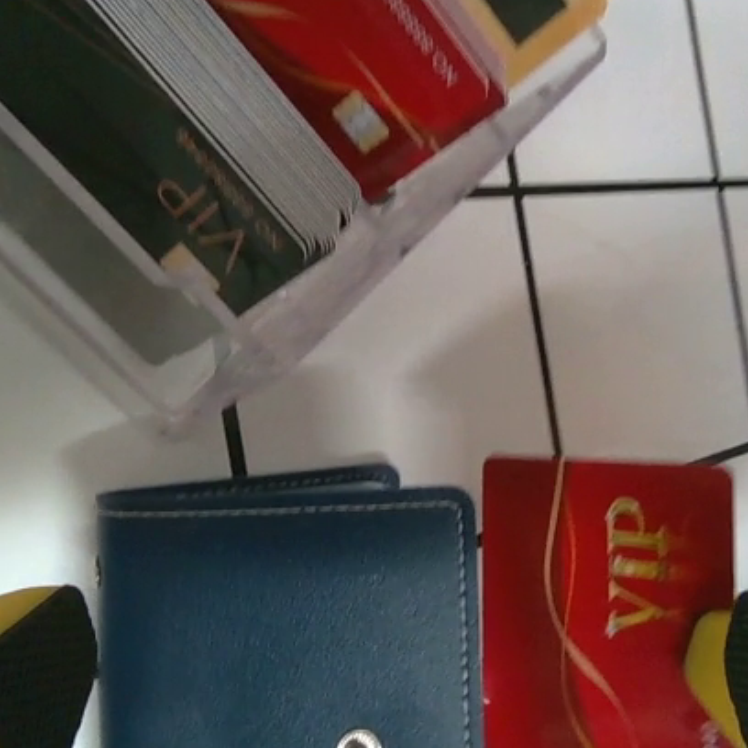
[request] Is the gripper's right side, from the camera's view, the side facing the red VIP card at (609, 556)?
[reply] yes
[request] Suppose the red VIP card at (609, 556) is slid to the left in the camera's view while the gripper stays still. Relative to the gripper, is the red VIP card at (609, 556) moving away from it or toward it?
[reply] toward it
